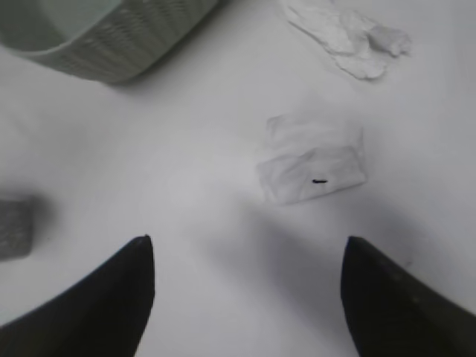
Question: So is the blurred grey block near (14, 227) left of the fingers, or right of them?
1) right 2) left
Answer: 2

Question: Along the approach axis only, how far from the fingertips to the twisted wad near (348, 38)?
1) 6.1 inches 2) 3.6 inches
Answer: 1

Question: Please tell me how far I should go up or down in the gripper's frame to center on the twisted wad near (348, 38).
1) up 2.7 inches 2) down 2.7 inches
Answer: 1

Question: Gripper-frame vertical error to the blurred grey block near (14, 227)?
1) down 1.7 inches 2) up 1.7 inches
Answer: 1

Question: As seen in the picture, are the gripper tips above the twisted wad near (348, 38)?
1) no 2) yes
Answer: 1

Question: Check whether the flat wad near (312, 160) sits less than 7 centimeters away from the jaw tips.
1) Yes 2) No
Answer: 2

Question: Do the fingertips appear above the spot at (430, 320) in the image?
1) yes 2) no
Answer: 1

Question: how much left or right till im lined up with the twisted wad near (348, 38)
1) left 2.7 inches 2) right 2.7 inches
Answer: 2

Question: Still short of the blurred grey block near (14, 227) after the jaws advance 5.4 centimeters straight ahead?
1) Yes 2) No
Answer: 1

